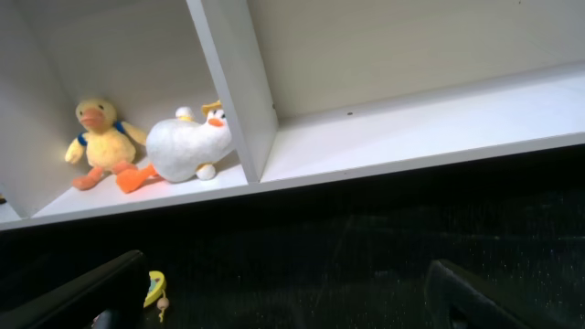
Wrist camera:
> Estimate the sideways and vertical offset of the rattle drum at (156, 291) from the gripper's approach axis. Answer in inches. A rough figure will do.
6 inches to the left and 8 inches down.
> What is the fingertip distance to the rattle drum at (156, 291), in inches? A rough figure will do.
11 inches.
